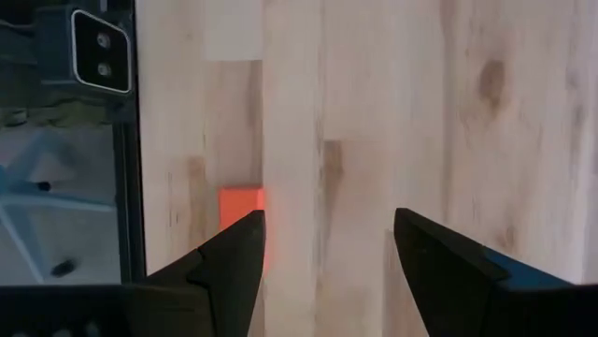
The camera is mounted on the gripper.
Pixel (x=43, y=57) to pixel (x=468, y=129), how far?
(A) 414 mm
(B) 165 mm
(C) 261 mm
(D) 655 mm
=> C
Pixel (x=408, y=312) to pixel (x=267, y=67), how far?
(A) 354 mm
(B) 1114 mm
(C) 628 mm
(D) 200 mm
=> D
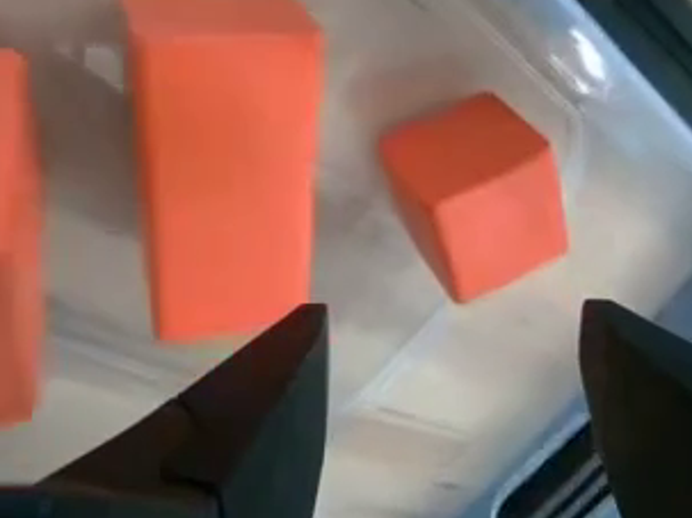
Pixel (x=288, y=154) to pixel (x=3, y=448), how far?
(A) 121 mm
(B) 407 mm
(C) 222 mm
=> A
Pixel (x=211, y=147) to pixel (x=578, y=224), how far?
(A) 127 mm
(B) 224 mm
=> A
